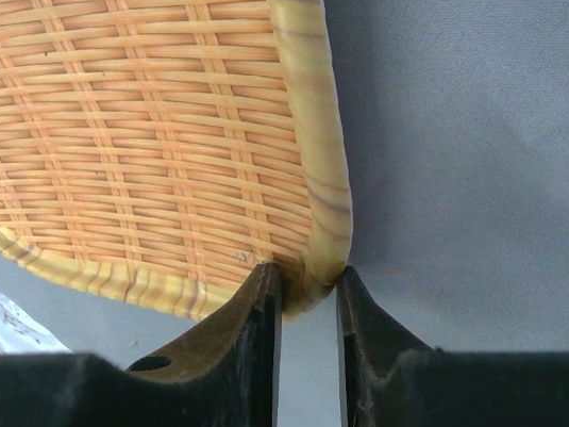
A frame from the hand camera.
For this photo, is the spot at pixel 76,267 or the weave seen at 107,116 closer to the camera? weave seen at 107,116
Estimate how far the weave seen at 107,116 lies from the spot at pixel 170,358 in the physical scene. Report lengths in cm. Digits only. 10.6
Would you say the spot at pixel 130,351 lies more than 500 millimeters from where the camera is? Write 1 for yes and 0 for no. 0
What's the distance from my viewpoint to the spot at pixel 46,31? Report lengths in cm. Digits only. 15.1
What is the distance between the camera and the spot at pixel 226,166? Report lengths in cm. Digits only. 14.7
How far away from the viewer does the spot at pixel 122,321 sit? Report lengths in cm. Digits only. 22.4
